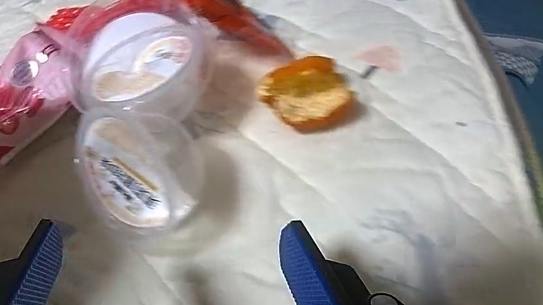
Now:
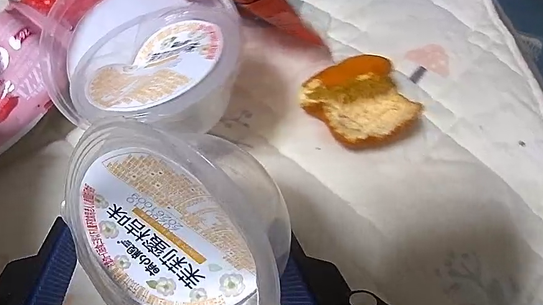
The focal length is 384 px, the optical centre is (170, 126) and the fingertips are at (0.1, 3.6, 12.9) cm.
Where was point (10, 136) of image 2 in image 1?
[38, 128]
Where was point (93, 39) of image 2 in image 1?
[101, 52]
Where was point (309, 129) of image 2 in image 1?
[266, 117]
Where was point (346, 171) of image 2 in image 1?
[294, 148]
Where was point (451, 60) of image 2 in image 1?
[402, 58]
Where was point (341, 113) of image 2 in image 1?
[291, 103]
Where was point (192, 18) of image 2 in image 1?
[174, 35]
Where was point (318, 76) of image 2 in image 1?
[270, 75]
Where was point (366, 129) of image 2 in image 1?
[307, 114]
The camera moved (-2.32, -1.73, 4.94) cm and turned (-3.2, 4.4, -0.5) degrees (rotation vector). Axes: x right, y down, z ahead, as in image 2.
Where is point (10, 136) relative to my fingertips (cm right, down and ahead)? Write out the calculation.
Same point in image 1: (38, 128)
Lens distortion: small
Without the rotation = (38, 128) rotated by (3.2, -4.4, 0.5) degrees = (4, 105)
Parallax in y = 105 − 136 = -31 px
Pixels from centre = 105 − 126 = -21 px
Depth = (focal length × move down − pixels from centre × move ahead) / parallax = (384 × (-1.73) − (-21) × 4.94) / (-31) = (-664.32 − (-103.74)) / (-31) = -560.58 / (-31) = 18.1 cm
Right of the camera ≈ -8.0 cm
Down from the camera ≈ 0.5 cm
Offset = (right, down, depth) − fingertips = (-8.0, 0.5, 18.1) − (0.1, 3.6, 12.9) = (-8.1, -3.1, 5.2) cm
Would closing now pinch that exact spot? no
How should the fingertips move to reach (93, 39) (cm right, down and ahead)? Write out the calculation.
Same point in image 1: (101, 52)
Lens distortion: small
Without the rotation = (101, 52) rotated by (3.2, -4.4, 0.5) degrees = (70, 27)
Parallax in x = 70 − 93 = -23 px
Pixels from centre = 70 − 170 = -100 px
Depth = (focal length × move right − pixels from centre × move ahead) / parallax = (384 × (-2.32) − (-100) × 4.94) / (-23) = (-890.88 − (-494)) / (-23) = -396.88 / (-23) = 17.3 cm
Right of the camera ≈ -3.6 cm
Down from the camera ≈ -4.1 cm
Offset = (right, down, depth) − fingertips = (-3.6, -4.1, 17.3) − (0.1, 3.6, 12.9) = (-3.7, -7.7, 4.4) cm
Would closing now pinch that exact spot? no
